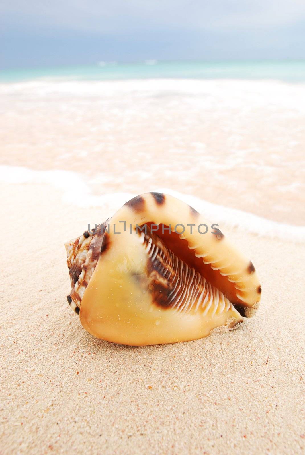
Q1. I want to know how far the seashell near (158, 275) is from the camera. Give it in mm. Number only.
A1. 357

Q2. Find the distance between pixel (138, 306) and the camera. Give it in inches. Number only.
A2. 13.8

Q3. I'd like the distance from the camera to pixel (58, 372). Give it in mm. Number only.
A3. 352

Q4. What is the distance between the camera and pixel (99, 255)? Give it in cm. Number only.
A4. 35.0

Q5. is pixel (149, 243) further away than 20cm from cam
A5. Yes.

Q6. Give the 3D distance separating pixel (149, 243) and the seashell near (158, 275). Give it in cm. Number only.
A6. 2.7

